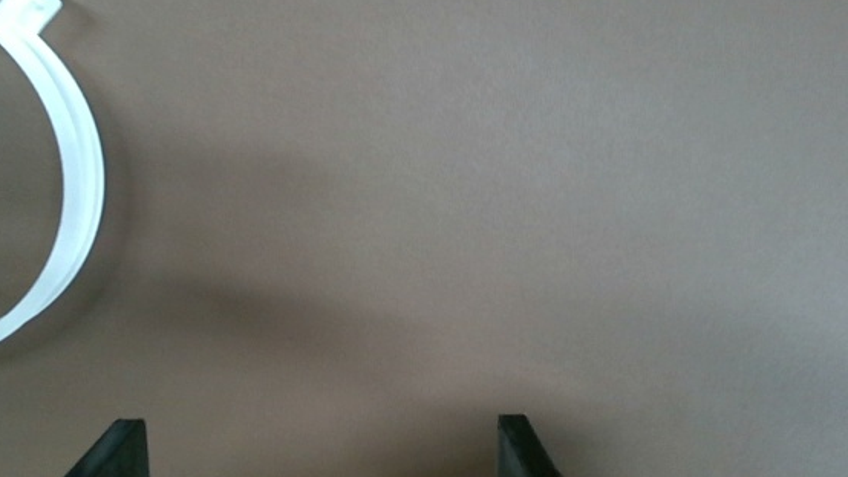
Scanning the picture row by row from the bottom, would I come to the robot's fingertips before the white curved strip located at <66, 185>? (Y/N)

Y

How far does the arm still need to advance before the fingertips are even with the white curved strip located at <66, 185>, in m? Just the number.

0.077

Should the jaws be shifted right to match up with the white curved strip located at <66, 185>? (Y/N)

N

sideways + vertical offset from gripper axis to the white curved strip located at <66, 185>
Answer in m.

0.108 left / 0.064 up

